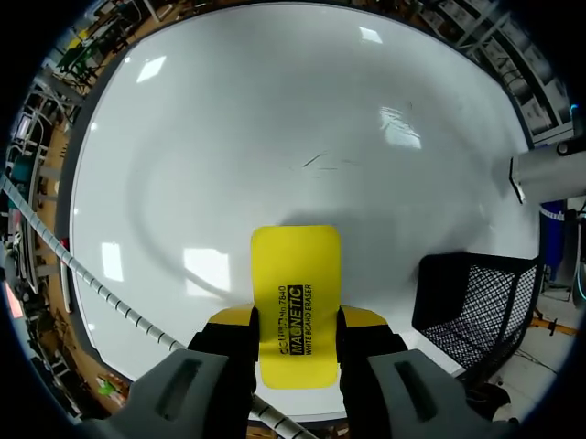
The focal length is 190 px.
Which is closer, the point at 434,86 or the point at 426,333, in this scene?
the point at 426,333

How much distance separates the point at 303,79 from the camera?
144 mm

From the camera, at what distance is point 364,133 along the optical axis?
144 millimetres

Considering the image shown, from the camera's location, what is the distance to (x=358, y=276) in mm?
139

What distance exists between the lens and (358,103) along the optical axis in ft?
0.476

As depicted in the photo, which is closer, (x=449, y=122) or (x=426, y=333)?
(x=426, y=333)

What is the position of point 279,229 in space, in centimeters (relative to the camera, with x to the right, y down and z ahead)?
(-0.9, 0.3, 10.0)

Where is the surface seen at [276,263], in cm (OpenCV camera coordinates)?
(-1.1, 2.1, 9.8)

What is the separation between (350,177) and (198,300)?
156mm

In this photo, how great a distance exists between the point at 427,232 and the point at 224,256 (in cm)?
17.0

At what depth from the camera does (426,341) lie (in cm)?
13.8

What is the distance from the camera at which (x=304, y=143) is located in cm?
14.2

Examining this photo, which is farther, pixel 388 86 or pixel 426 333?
pixel 388 86

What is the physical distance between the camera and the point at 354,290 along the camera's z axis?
13.9 centimetres

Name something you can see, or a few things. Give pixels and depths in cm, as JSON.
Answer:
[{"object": "faint dark stroke", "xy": [312, 160], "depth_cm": 14.2}]

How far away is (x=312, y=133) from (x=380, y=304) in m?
0.150

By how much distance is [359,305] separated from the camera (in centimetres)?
13.8

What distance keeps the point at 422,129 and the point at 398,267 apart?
0.450 ft
